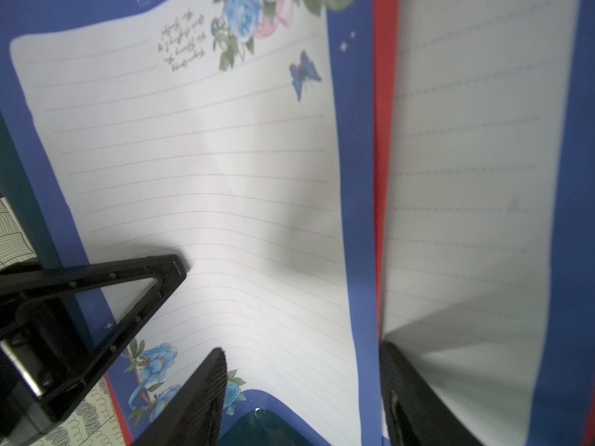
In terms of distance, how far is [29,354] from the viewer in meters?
0.109

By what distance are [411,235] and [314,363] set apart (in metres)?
0.085

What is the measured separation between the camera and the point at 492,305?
0.072 metres

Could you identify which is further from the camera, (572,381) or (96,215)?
(96,215)

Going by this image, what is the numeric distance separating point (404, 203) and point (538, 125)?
0.108 feet

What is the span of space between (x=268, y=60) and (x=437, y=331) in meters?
0.101

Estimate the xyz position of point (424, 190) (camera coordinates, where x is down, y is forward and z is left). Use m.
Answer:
(-0.009, 0.070, -0.036)

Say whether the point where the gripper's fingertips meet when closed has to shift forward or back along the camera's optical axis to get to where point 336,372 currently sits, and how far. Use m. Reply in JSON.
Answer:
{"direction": "forward", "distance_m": 0.025}

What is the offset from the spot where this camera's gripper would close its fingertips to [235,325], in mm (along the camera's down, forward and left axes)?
(10, 61, 40)

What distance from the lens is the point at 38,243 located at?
0.121 m

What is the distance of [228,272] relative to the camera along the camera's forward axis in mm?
138

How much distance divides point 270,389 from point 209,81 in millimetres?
170

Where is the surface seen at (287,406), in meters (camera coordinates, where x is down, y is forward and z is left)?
(0.110, 0.163, 0.006)

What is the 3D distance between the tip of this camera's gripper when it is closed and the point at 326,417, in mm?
68

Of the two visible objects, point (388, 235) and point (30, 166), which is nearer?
point (388, 235)

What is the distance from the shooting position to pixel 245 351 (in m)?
0.164

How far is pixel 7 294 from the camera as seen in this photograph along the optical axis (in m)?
0.103

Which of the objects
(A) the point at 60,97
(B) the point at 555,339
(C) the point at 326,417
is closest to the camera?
(B) the point at 555,339

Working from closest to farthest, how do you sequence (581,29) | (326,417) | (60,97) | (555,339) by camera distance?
(581,29), (555,339), (60,97), (326,417)

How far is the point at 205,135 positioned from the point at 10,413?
0.440 ft

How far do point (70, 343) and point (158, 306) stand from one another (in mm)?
38

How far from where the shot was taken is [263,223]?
0.355 ft

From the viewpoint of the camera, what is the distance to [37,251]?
0.122 m

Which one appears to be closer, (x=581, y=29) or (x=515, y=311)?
(x=581, y=29)

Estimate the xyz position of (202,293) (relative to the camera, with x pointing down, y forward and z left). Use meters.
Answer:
(0.039, 0.150, 0.057)

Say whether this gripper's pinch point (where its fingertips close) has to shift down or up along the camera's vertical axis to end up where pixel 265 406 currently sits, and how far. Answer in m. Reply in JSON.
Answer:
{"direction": "down", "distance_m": 0.070}

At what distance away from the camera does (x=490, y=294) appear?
0.233 feet
